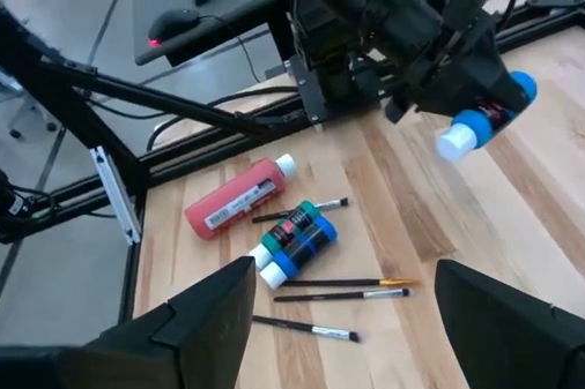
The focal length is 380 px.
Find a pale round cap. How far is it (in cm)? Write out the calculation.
Location: (458, 140)
Edge pixels: (447, 130), (465, 154)
Size in pixels = sqrt((465 - 447)^2 + (154 - 130)^2) = 30 px
Physical size: about 2.5 cm
Depth = focal length * physical size / size in pixels = 380 * 2.5 / 30 = 31.7 cm
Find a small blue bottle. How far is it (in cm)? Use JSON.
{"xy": [479, 122], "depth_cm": 30.9}
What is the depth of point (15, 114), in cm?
290.2
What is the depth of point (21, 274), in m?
1.947
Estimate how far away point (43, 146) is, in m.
2.718
